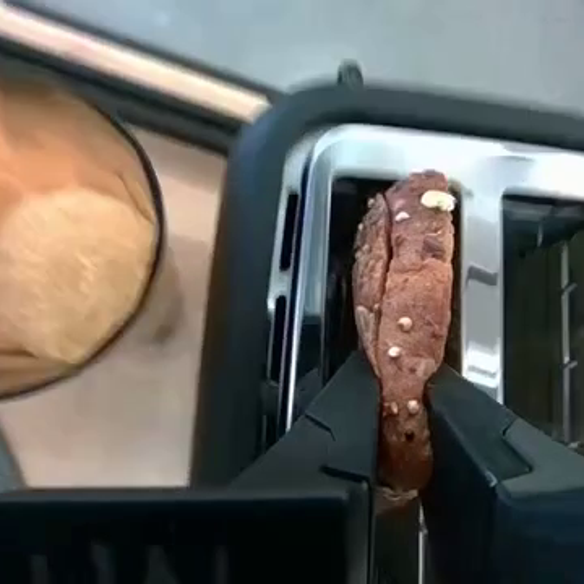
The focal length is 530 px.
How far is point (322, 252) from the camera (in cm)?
13.1
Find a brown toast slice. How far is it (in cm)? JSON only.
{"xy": [406, 309], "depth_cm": 10.0}
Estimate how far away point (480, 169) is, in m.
0.14
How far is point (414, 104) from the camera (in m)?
0.15
